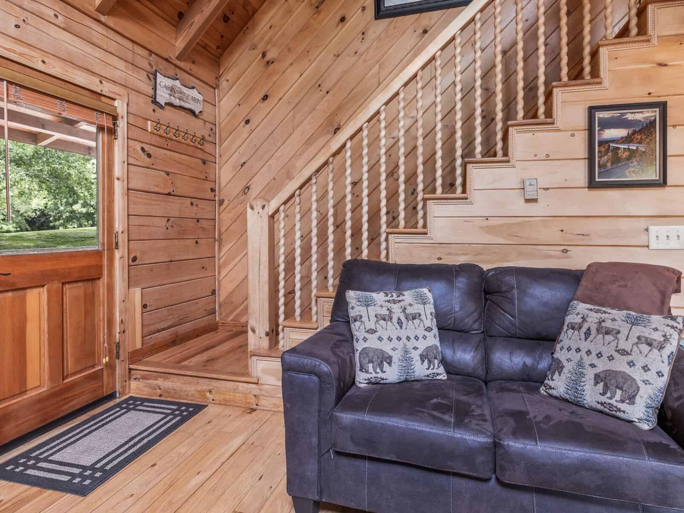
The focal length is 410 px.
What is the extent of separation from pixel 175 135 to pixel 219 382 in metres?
2.06

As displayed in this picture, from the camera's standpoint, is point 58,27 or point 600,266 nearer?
point 600,266

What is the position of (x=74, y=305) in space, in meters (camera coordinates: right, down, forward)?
(-1.65, 0.30, 2.52)

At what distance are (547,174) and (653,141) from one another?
1.69ft

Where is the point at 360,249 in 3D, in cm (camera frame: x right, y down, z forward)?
(16, -6, 347)

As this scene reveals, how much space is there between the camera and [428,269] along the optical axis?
2.11 m

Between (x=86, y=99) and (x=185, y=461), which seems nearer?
(x=185, y=461)

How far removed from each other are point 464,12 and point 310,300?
7.85 ft

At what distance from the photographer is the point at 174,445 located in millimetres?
2161

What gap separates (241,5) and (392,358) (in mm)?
3372

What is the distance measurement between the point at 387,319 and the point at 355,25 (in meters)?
2.77

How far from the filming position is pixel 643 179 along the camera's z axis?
2180 millimetres

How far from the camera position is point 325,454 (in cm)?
156

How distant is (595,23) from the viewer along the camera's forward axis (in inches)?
113

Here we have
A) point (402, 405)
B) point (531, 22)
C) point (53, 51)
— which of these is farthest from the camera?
point (531, 22)

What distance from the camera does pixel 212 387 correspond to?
2681mm

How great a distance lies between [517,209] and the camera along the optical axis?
234 centimetres

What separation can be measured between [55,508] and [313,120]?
3.11 meters

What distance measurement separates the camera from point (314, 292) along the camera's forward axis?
2545 millimetres

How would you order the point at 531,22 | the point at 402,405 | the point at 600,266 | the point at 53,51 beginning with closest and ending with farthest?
the point at 402,405 < the point at 600,266 < the point at 53,51 < the point at 531,22

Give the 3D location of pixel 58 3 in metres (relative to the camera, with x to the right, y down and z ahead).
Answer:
(-1.65, -1.48, 2.39)

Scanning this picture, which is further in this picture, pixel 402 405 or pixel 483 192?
pixel 483 192

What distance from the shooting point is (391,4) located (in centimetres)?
338
